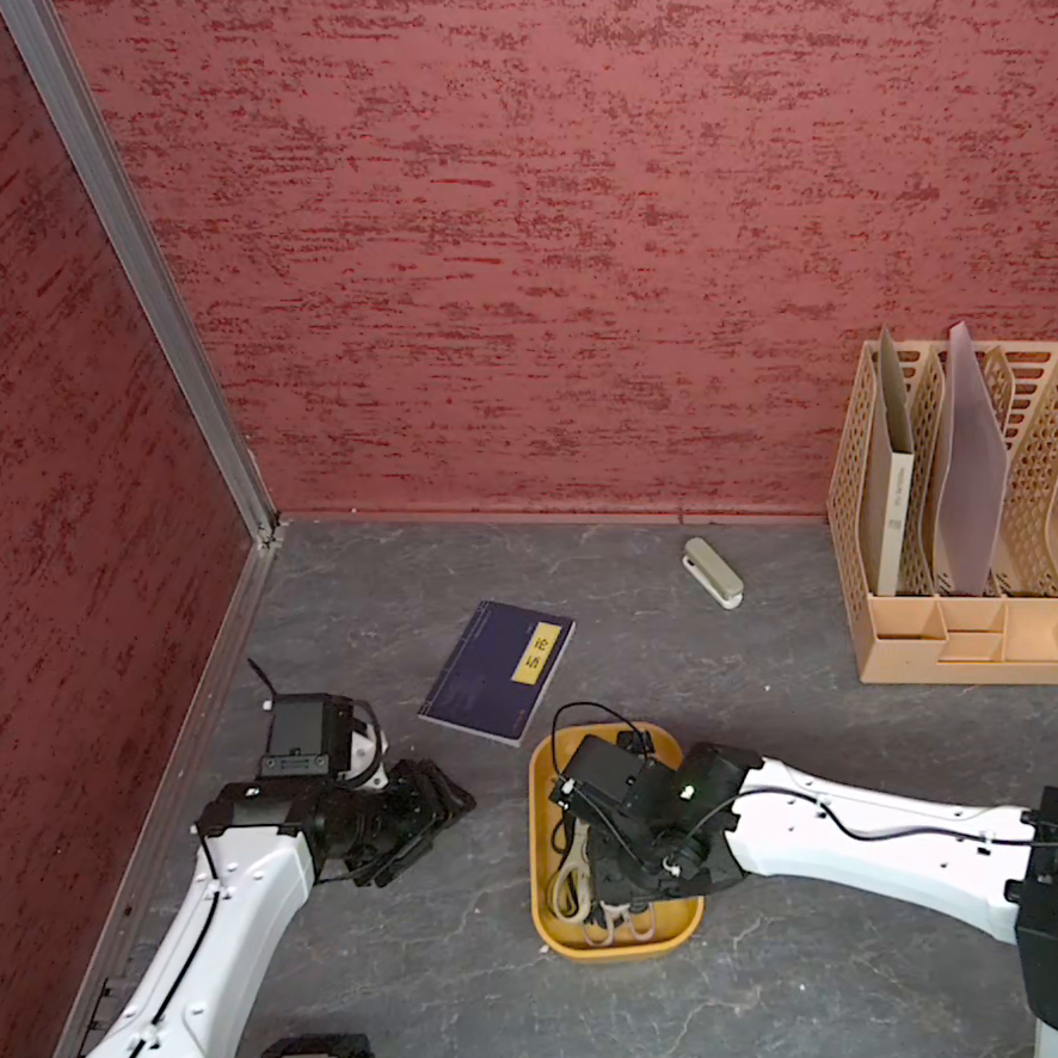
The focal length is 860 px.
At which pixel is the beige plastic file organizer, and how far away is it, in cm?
(972, 499), 104.8 cm
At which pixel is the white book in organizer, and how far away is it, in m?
(893, 449), 0.884 m
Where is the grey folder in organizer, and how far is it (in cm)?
(973, 497), 104.7 cm
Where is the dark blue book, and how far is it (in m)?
(490, 688), 1.043 m
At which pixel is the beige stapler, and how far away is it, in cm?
(701, 560), 115.0 cm
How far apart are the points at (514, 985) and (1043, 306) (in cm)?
95.3
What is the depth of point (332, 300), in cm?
101.0
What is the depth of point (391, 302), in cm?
100.7
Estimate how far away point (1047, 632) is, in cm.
106.7
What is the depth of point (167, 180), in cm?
90.3
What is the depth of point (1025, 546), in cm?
114.9
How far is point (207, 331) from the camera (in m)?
1.042
